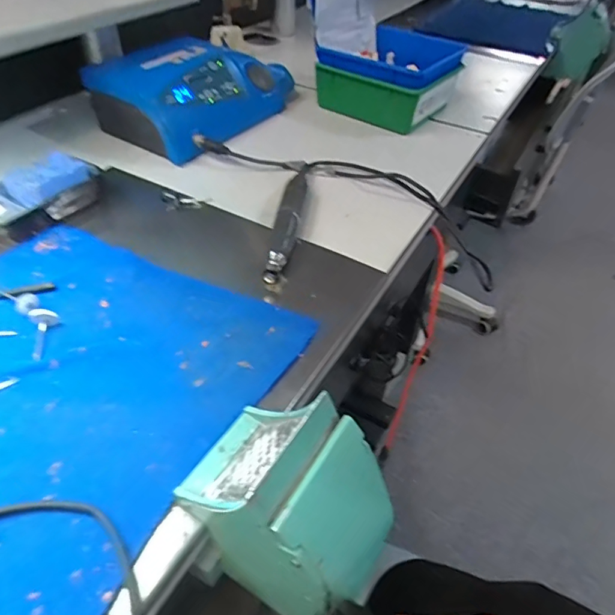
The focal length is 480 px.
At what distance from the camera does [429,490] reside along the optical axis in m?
1.16

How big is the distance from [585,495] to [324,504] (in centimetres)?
130.4

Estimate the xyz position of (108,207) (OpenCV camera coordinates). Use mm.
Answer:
(-216, -109, 521)

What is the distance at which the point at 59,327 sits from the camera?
38.4cm

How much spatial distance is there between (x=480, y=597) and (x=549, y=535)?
0.83 meters

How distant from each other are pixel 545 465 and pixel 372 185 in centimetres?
110.5

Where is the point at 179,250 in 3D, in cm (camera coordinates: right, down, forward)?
(-13.3, -5.9, 50.0)

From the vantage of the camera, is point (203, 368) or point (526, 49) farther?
point (526, 49)

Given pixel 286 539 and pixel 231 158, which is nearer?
pixel 286 539

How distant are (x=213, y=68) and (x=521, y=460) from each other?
1229mm

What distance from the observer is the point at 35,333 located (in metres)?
0.37

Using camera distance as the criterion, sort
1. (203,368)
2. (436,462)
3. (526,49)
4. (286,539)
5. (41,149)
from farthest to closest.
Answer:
(436,462) > (526,49) > (41,149) > (203,368) > (286,539)

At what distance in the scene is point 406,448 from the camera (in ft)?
4.05

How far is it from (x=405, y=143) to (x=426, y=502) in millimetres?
846

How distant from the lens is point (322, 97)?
28.73 inches

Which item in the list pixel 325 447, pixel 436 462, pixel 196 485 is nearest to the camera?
pixel 325 447

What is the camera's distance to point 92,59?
2.122 ft

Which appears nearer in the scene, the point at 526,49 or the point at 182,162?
the point at 182,162

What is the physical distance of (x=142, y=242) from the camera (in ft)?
1.66

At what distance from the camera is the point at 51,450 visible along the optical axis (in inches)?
12.19

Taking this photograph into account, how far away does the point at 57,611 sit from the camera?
24.7 centimetres

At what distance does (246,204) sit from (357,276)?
0.15 m

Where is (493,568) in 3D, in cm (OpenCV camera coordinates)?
(40.7, 57.0, 104.7)
